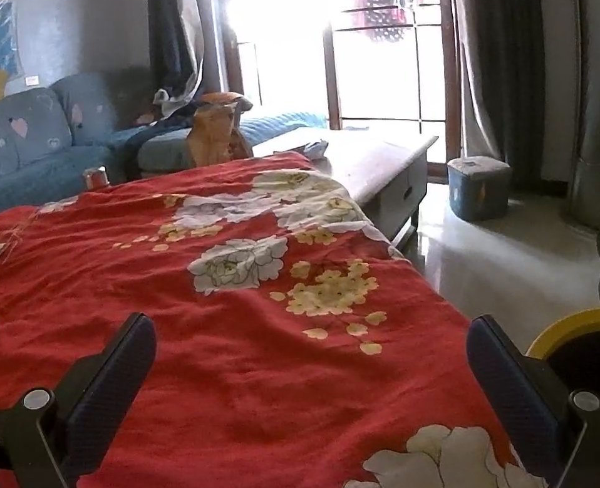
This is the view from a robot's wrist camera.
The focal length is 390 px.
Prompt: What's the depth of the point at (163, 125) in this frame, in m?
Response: around 2.148 m

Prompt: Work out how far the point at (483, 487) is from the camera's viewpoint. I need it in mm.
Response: around 160 mm

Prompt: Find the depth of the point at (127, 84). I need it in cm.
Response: around 265.0 cm

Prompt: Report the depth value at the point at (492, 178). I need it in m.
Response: around 1.557 m

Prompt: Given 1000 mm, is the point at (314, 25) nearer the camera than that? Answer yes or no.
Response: no

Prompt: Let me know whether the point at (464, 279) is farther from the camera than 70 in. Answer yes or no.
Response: no

